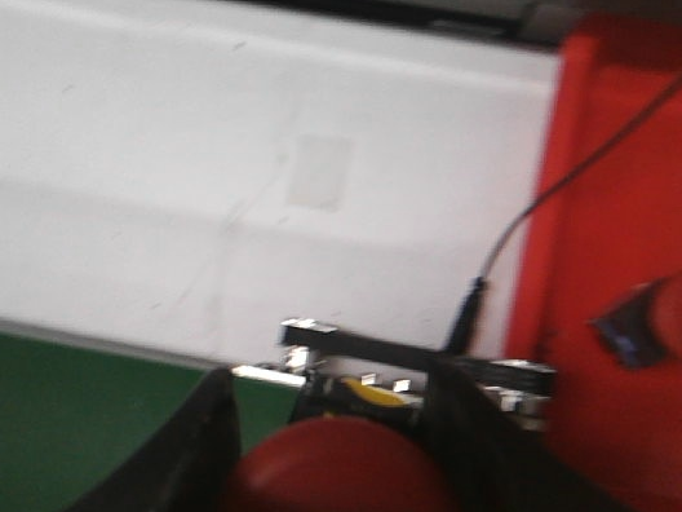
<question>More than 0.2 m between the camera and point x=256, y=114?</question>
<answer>Yes.</answer>
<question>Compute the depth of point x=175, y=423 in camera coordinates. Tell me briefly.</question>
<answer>Somewhere near 0.093 m.</answer>
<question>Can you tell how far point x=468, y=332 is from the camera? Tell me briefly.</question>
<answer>Close to 0.320 m.</answer>
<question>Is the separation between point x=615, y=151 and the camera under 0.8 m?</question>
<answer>Yes.</answer>
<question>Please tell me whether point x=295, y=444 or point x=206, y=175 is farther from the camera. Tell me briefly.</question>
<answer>Point x=206, y=175, by depth.</answer>
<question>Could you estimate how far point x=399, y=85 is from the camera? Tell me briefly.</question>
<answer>That's 0.354 m.</answer>
